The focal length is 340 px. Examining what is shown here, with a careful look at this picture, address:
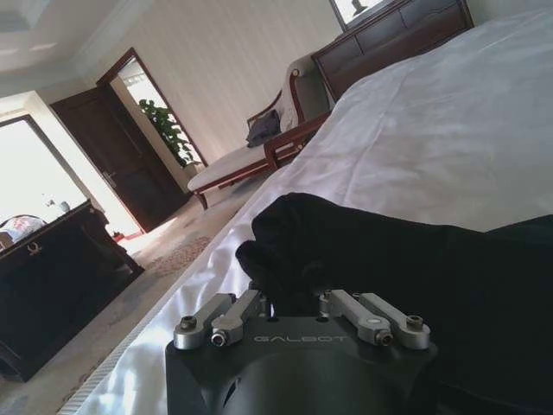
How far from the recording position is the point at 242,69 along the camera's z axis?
146.08 inches

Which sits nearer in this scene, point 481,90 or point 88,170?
point 481,90

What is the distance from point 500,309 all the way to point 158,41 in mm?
4479

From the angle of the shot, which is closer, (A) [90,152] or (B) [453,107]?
(B) [453,107]

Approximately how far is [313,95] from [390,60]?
0.73 m

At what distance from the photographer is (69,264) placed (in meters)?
2.75

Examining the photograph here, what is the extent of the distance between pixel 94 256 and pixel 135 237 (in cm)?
174.9

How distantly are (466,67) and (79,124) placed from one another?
4.59 metres

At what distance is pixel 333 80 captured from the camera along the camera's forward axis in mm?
2937

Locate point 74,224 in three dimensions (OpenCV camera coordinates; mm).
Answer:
(-1675, 119, 2845)

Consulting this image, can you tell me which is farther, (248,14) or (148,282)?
(248,14)

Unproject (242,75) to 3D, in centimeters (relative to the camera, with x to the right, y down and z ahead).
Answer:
(-33.8, -149.3, 374.6)

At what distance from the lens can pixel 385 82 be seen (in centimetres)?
114.6

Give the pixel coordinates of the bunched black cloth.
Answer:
(363, 252)

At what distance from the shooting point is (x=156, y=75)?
4167mm

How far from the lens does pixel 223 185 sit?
4391 millimetres

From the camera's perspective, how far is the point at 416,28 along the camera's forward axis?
2520mm

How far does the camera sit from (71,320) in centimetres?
263.3
